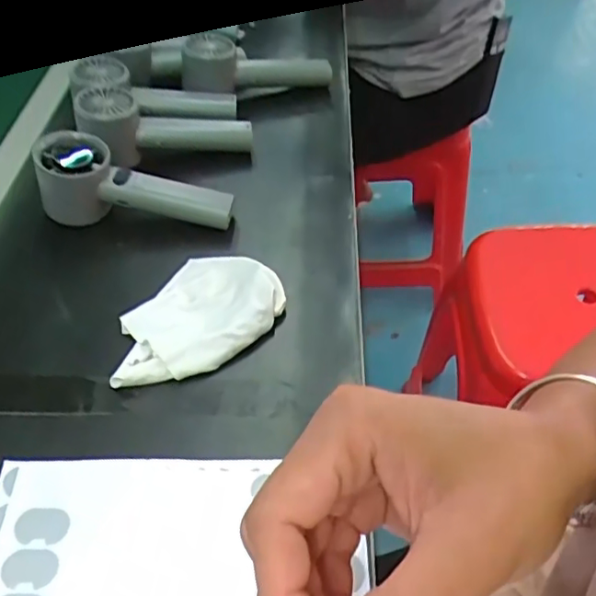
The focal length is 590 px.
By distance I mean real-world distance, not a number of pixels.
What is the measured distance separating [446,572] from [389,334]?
1321 mm

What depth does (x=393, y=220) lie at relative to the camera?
5.822 feet

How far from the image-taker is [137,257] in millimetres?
496

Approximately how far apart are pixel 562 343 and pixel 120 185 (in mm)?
918

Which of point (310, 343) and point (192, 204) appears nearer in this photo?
point (310, 343)

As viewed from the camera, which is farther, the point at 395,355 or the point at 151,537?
the point at 395,355

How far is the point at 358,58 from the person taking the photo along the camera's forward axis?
115.3 centimetres

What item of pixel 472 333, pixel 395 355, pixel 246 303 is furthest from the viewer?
pixel 395 355

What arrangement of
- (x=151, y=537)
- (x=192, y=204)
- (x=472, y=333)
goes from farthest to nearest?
(x=472, y=333)
(x=192, y=204)
(x=151, y=537)

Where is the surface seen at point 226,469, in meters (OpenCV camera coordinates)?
(-0.042, 0.102, 0.351)

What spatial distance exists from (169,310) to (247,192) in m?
0.185

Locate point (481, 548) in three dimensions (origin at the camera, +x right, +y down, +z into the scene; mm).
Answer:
(47, 64, 151)

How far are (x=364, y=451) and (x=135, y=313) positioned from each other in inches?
11.62

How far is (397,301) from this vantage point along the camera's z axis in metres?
1.449

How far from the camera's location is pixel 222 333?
1.343ft

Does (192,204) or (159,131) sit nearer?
(192,204)

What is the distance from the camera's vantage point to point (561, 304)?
1.051m

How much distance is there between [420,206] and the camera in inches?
68.79

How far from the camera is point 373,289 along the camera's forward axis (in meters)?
1.440

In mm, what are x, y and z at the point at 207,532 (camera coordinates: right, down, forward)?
(-49, 126, 316)

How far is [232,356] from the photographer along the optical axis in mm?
406

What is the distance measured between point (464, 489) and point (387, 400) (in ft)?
0.105

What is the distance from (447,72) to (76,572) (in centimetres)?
91.1
